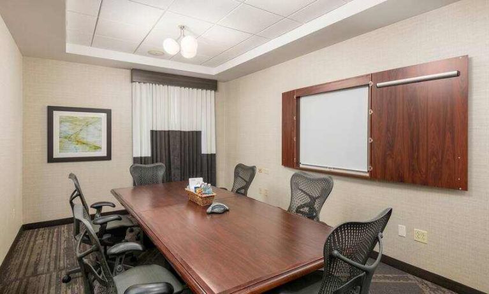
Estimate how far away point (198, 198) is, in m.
2.557
